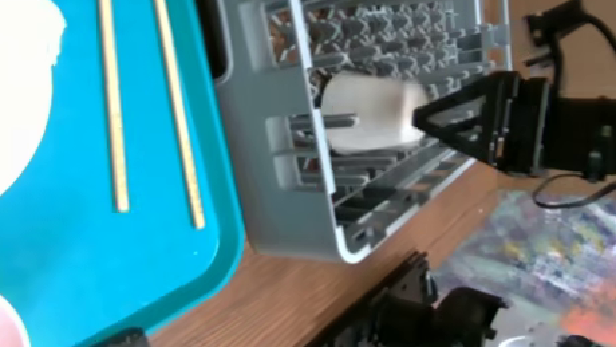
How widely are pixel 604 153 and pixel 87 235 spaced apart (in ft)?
1.174

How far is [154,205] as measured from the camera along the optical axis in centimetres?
33.7

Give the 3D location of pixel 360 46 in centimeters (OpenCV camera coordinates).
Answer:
(6.2, -14.6, 50.5)

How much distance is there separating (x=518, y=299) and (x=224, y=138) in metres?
0.882

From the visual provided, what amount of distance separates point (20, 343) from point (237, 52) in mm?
233

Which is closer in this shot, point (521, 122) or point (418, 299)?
point (521, 122)

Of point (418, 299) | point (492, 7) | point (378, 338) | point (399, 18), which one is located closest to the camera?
point (378, 338)

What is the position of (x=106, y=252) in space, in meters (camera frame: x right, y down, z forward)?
(-0.137, 0.055, 0.311)

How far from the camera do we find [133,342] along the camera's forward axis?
0.091 metres

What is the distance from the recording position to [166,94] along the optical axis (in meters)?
0.343

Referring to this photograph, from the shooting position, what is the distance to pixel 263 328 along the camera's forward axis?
1.387ft

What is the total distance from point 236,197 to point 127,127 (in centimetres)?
10.0

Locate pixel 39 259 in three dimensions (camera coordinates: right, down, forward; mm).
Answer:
(-164, 53, 281)

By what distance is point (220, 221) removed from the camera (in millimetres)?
379

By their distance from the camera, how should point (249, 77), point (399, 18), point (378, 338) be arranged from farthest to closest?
point (399, 18)
point (378, 338)
point (249, 77)

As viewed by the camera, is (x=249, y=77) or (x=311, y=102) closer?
(x=311, y=102)

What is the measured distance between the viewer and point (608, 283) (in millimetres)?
835

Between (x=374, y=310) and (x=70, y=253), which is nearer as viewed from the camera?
(x=70, y=253)

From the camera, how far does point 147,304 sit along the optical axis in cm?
33.3

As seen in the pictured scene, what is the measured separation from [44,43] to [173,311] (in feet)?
0.645

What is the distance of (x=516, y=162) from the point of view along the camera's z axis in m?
0.309

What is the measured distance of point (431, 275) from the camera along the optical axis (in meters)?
0.694

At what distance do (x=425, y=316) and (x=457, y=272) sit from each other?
0.637 m
